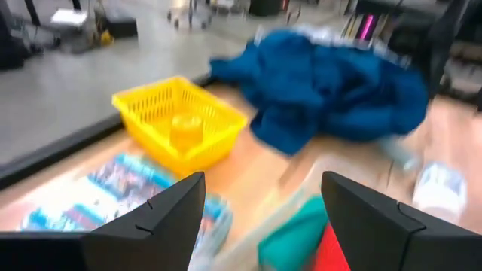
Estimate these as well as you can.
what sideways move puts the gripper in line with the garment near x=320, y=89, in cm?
right by 11.9 cm

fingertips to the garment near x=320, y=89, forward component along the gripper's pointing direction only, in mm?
~317 mm

